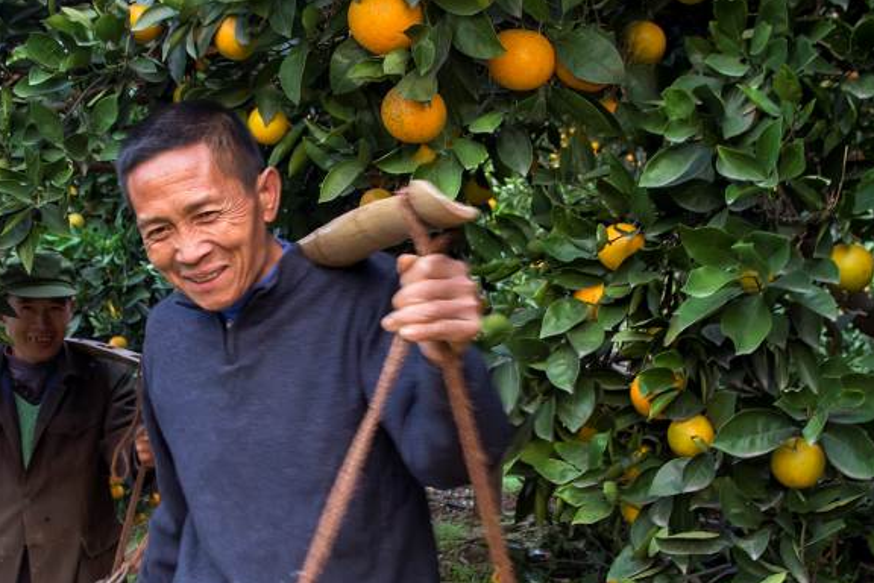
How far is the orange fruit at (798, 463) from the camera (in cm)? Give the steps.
Endpoints: (769, 463), (826, 463)
True span: about 9.0 cm
Span in pixels = 826 - 769 = 57 px
Focal length: about 1320 px
Depth = focal length * true span / span in pixels = 1320 * 9.0 / 57 = 208.4 cm
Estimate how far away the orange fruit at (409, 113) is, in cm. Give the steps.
Endpoints: (380, 117), (447, 117)
True span: about 11.5 cm
Span in pixels = 447 - 380 = 67 px
Depth = focal length * true span / span in pixels = 1320 * 11.5 / 67 = 226.6 cm
